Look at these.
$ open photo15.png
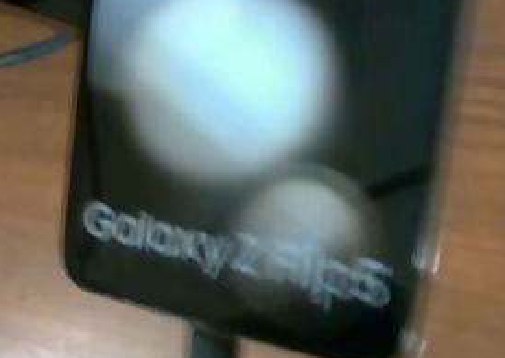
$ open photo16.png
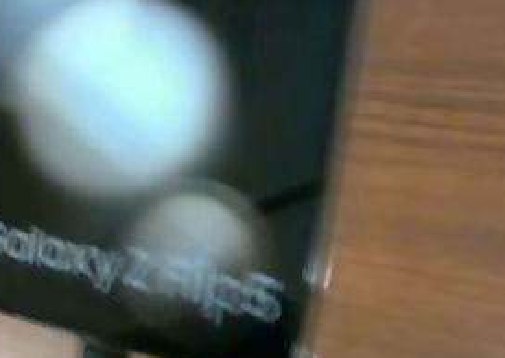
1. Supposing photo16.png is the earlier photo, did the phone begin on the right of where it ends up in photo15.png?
no
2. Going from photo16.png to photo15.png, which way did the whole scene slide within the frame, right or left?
right
